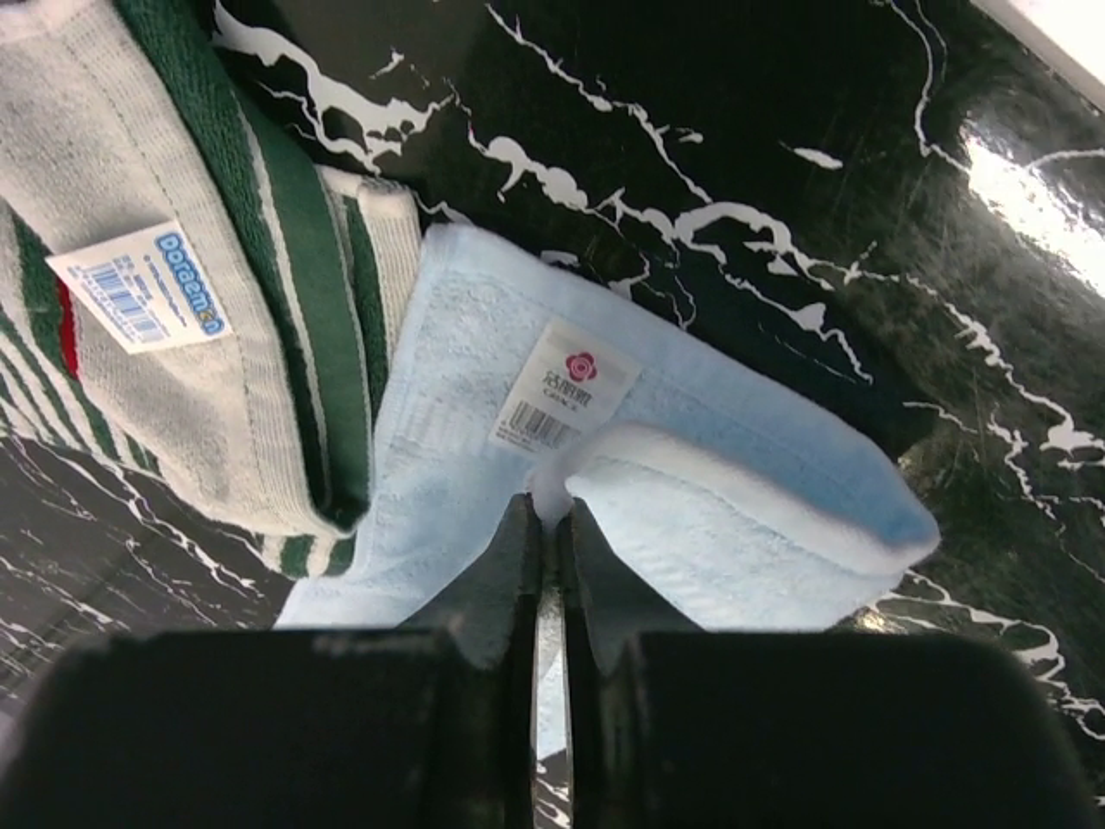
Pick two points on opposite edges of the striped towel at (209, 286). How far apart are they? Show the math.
Physical span ≈ 14.3 cm
Edge pixels: (209, 47), (209, 517)
Apparent span = 517 - 47 = 470 px
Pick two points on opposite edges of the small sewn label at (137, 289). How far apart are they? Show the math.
Physical span ≈ 3.5 cm
Edge pixels: (122, 237), (155, 350)
Apparent span = √((155 - 122)² + (350 - 237)²) = 118 px
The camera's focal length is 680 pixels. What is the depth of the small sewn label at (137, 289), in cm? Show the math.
Depth = focal length × physical span / apparent span = 680 × 3.5 / 118 = 20.2 cm
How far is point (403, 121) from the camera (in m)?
0.174
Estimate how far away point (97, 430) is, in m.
0.265
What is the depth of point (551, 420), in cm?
21.3
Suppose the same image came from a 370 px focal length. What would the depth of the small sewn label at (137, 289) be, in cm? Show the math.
Depth = focal length × physical span / apparent span = 370 × 3.5 / 118 = 11.0 cm
